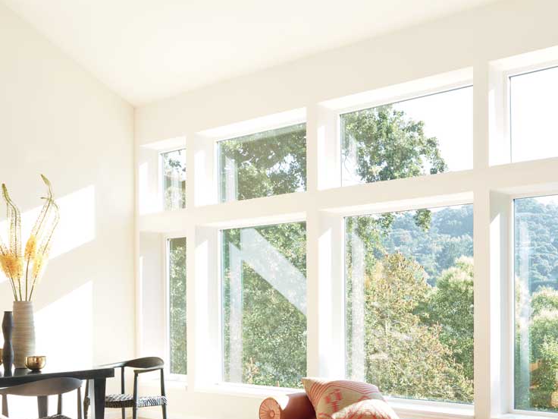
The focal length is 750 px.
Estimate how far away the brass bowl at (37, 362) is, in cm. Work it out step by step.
Opposite edges: (25, 363), (46, 363)
True size: about 14.6 cm
Size in pixels = 46 - 25 = 21 px
Depth = focal length * true size / size in pixels = 750 * 14.6 / 21 = 521.4 cm
